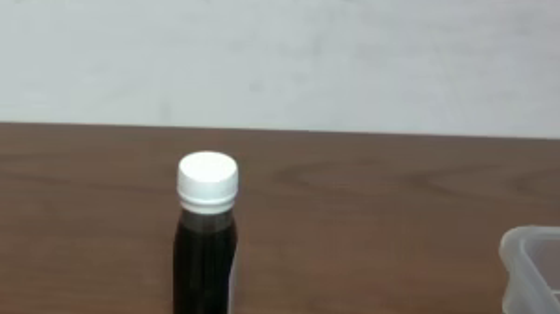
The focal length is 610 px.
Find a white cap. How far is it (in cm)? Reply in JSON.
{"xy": [209, 171], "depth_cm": 29.1}
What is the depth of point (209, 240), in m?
0.301
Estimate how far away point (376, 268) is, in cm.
42.1
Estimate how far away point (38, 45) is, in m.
0.589
